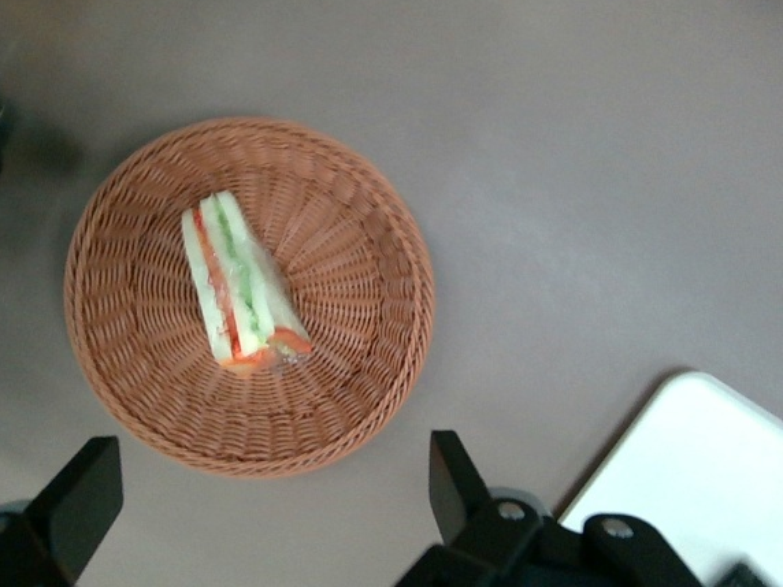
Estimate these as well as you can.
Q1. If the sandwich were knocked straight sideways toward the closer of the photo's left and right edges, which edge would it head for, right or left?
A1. left

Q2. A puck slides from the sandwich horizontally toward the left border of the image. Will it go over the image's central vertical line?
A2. no

